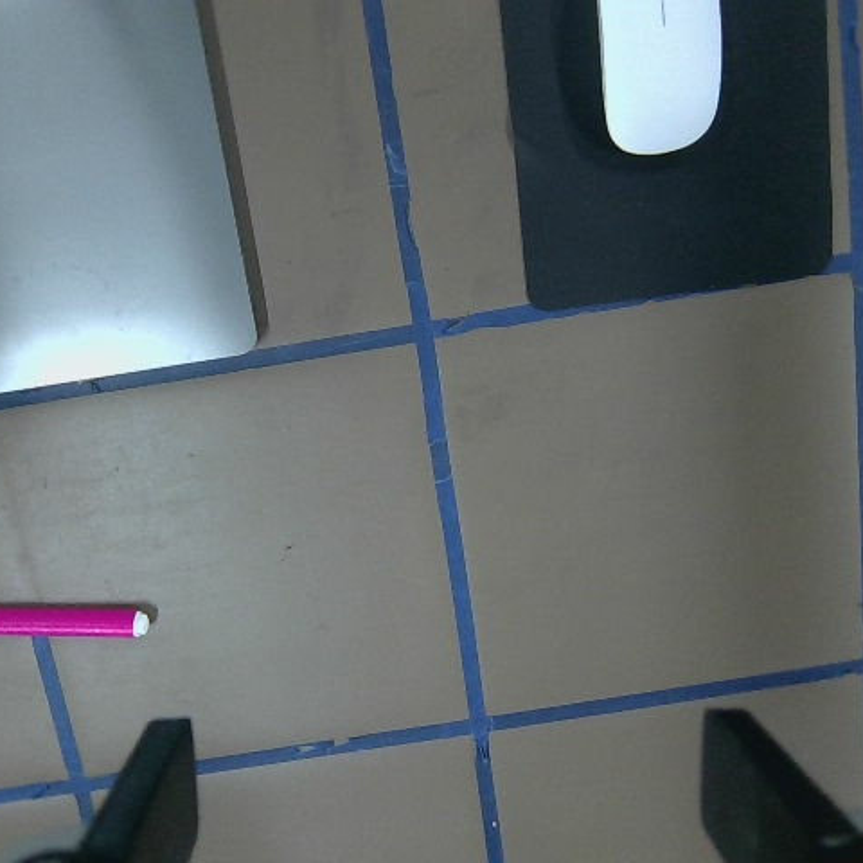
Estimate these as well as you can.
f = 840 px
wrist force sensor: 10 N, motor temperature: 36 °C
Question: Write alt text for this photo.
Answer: A robot gripper over a brown surface marked with a blue tape grid, with a white mouse on a black pad, a silver flat object and a pink pen-like stick.

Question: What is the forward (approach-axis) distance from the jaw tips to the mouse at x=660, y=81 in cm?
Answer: 27.2

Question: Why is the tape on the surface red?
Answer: The tape on the surface is blue, not red.

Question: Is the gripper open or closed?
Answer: The gripper is open, with its two fingers wide apart.

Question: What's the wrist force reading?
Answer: 10 N

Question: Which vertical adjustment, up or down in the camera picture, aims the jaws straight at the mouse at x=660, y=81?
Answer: up

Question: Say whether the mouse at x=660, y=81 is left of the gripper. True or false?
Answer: False.

